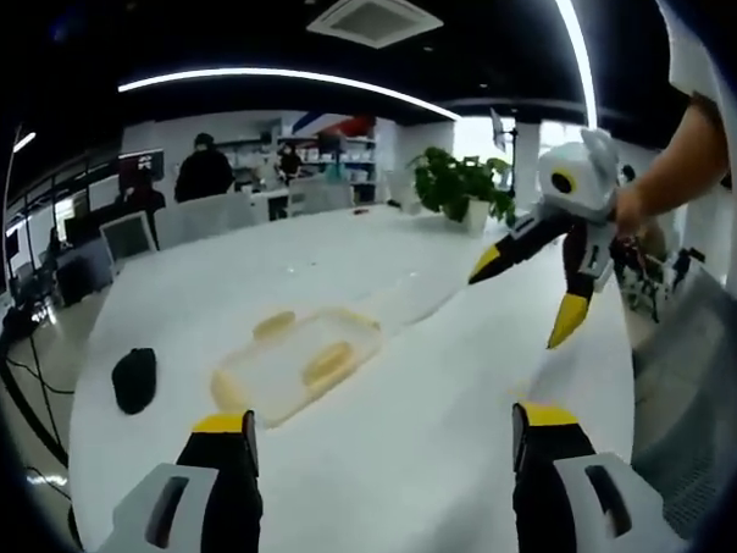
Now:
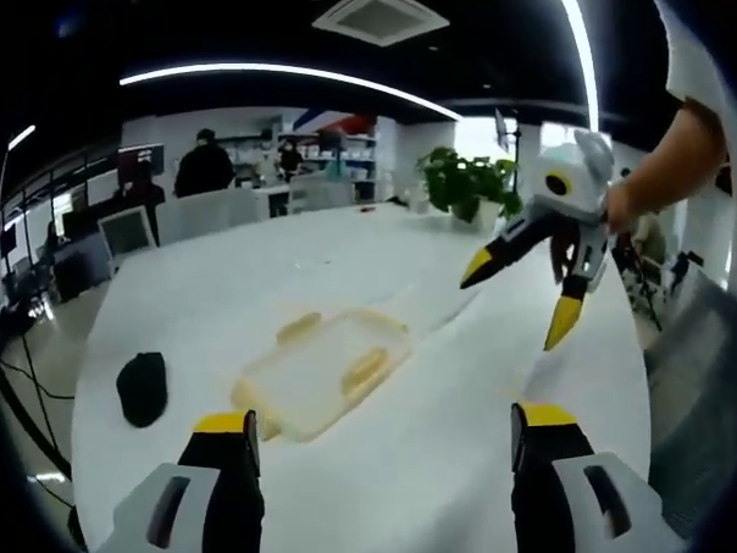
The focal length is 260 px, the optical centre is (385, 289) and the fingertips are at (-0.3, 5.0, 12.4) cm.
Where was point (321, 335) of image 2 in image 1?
[296, 331]
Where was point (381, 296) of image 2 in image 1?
[359, 295]
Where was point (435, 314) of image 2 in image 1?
[413, 312]
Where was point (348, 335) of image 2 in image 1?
[324, 331]
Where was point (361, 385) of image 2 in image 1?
[325, 377]
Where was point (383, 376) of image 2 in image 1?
[349, 370]
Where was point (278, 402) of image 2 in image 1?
[253, 392]
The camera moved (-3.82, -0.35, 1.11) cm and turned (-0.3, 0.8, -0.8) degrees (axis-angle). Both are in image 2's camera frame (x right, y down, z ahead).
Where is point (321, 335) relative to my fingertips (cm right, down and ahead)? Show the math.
Same point in image 1: (296, 331)
Lens distortion: small
With the camera's turn undone = (296, 331) rotated by (0.3, -0.8, 0.8) degrees = (291, 329)
Shift in x = 291 − 321 = -30 px
Pixels from centre = 291 − 385 = -94 px
Depth = (focal length × move right − pixels from centre × move ahead) ÷ shift = (260 × (-3.82) − (-94) × 1.11) ÷ (-30) = (-993.2 − (-104.34)) ÷ (-30) = -888.86 ÷ (-30) = 29.6 cm
Right of the camera ≈ -7.5 cm
Down from the camera ≈ 5.3 cm
From the fingertips = (right, down, depth) − fingertips = (-7.5, 5.3, 29.6) − (-0.3, 5.0, 12.4) = (-7.2, 0.3, 17.2) cm
Between the fingers? no
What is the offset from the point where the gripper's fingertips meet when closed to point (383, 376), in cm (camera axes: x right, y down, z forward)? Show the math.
Same point in image 1: (349, 370)
Lens distortion: small
With the camera's turn undone = (349, 370) rotated by (0.3, -0.8, 0.8) degrees = (344, 368)
Shift in x = 344 − 383 = -39 px
Pixels from centre = 344 − 385 = -41 px
Depth = (focal length × move right − pixels from centre × move ahead) ÷ shift = (260 × (-3.82) − (-41) × 1.11) ÷ (-39) = (-993.2 − (-45.51)) ÷ (-39) = -947.69 ÷ (-39) = 24.3 cm
Right of the camera ≈ -0.1 cm
Down from the camera ≈ 8.5 cm
From the fingertips = (right, down, depth) − fingertips = (-0.1, 8.5, 24.3) − (-0.3, 5.0, 12.4) = (0.2, 3.5, 11.9) cm
Between the fingers? no
